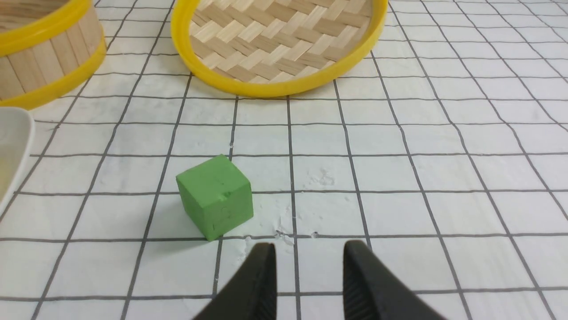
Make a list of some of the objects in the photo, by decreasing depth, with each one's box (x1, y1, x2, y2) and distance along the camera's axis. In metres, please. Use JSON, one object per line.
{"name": "wooden steamer basket", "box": [172, 0, 387, 97], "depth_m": 0.408}
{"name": "wooden steamer basket", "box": [0, 0, 106, 109], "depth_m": 0.346}
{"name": "white bowl", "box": [0, 107, 35, 215], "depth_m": 0.305}
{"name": "green cube", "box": [176, 155, 253, 241], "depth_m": 0.241}

